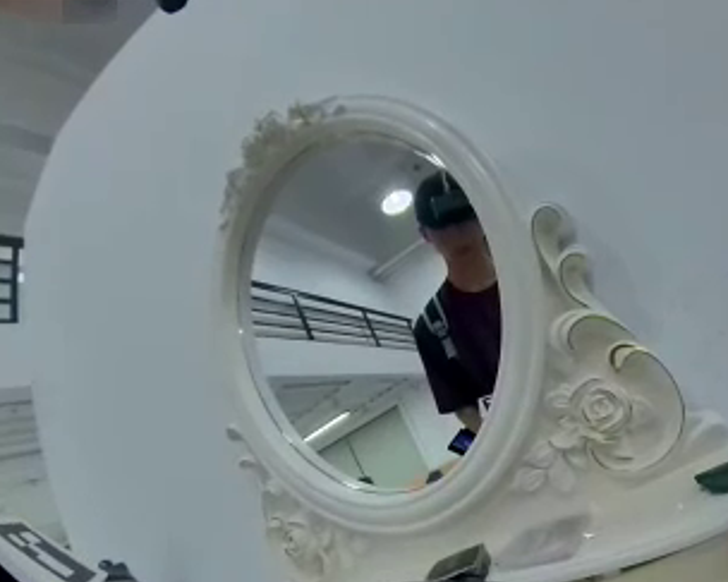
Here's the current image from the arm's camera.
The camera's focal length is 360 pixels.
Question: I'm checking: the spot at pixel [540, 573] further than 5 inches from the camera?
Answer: yes

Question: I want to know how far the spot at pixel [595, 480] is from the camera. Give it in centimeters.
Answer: 29.3 centimeters

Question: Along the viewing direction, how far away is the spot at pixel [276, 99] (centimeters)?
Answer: 71.1 centimeters

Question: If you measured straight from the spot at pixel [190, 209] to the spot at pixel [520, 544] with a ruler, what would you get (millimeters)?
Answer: 873 millimeters

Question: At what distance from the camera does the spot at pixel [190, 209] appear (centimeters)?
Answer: 82.0 centimeters

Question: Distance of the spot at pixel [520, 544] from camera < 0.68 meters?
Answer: yes

